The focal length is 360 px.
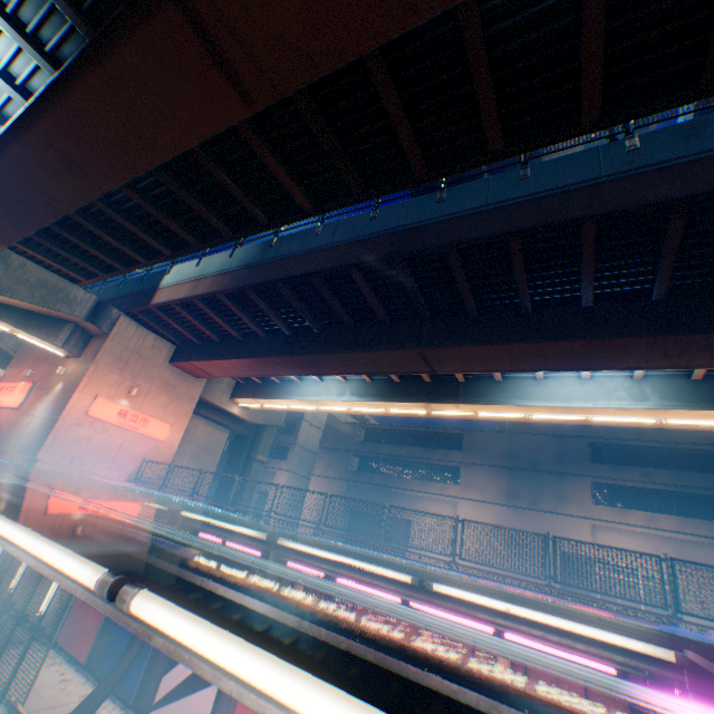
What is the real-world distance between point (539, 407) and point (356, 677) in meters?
16.9

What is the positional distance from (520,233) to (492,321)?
11.8ft

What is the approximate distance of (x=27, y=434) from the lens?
703 inches

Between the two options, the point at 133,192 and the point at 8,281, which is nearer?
the point at 133,192

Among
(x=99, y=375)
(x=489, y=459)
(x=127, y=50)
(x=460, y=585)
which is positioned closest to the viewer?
(x=460, y=585)

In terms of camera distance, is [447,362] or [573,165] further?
[447,362]

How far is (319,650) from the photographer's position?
1.18 meters

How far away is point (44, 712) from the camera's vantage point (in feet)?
38.0

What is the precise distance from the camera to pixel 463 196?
11.3 metres

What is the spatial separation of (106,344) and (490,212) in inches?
761

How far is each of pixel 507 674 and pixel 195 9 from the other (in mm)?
14385

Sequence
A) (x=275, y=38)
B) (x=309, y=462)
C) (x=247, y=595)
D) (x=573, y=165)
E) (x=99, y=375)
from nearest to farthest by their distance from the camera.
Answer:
1. (x=247, y=595)
2. (x=275, y=38)
3. (x=573, y=165)
4. (x=99, y=375)
5. (x=309, y=462)

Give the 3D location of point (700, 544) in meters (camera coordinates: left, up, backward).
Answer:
(-21.80, -11.95, -22.69)

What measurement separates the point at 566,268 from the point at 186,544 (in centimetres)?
1189

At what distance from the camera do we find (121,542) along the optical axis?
1.76 m

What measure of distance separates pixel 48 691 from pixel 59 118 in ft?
60.1

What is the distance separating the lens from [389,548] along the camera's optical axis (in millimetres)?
11273

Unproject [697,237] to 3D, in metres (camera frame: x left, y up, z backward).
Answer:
(-8.53, 3.00, -8.94)

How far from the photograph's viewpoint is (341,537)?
12172 mm

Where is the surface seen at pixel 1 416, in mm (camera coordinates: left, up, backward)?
(20575, -3456, -20672)

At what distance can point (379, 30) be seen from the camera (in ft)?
17.3

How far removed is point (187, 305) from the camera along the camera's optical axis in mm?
18422

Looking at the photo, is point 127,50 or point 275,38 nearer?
point 275,38
